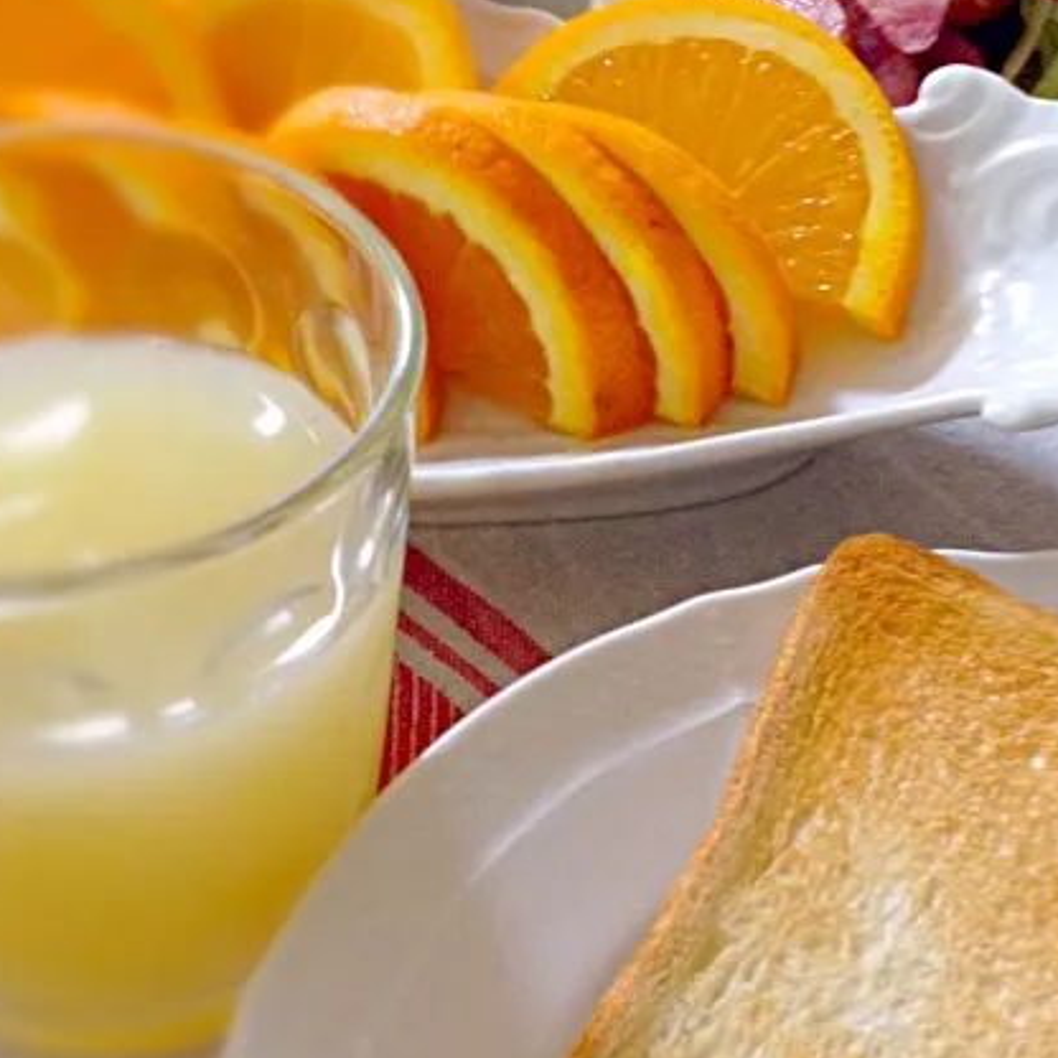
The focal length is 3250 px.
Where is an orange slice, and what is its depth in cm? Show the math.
Pixel: (756, 133)
Edges: (593, 11), (919, 255)
Apparent span = sqrt((919 - 593)^2 + (255 - 11)^2) = 407 px
Physical span: about 7.9 cm
Distance = focal length * physical span / apparent span = 3250 * 7.9 / 407 = 63.1 cm
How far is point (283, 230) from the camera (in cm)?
53.6
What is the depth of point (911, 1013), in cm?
51.8
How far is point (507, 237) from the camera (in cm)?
58.4
